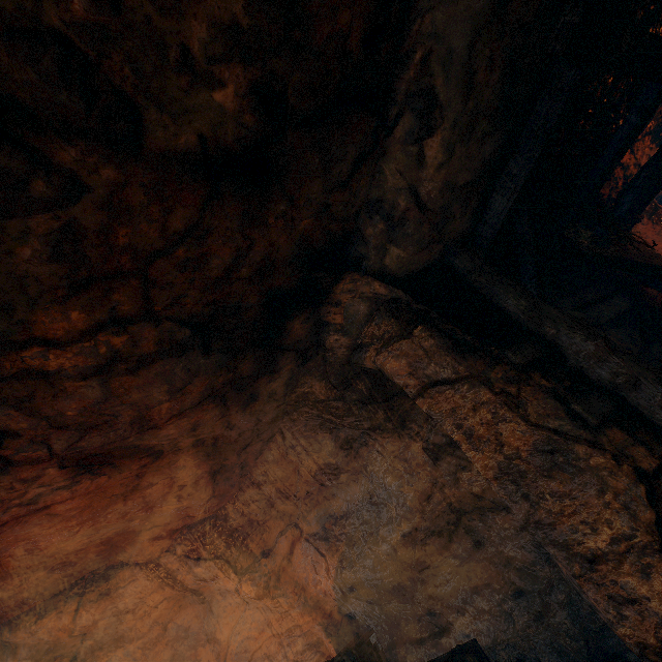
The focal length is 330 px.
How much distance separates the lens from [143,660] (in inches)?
259

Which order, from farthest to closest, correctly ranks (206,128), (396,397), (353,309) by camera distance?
(396,397) > (353,309) > (206,128)

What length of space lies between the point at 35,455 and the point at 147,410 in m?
1.10

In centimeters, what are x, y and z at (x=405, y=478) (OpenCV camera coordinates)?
(121, 237, 533)

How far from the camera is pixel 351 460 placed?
20.1 ft

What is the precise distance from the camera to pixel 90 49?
1.85 m

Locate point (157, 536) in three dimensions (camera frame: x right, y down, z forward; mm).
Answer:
(-3347, 3967, 6395)

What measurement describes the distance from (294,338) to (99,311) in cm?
248

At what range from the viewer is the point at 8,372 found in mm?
2730

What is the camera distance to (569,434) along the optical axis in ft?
9.53

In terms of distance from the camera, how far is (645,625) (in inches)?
97.6

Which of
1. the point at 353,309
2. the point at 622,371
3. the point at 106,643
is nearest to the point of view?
the point at 622,371

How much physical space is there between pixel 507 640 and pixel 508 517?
144cm

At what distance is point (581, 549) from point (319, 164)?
160 inches

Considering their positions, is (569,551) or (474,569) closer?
(569,551)

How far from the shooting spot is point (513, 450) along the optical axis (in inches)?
123

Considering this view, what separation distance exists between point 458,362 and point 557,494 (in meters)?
1.44

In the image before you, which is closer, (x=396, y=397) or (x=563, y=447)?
(x=563, y=447)

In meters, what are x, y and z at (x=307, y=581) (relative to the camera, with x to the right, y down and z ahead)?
(-0.48, 5.20, 6.87)

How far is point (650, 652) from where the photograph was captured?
8.07ft

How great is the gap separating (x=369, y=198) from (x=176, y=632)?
30.3 feet

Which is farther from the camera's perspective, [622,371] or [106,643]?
[106,643]

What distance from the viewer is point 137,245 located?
266cm
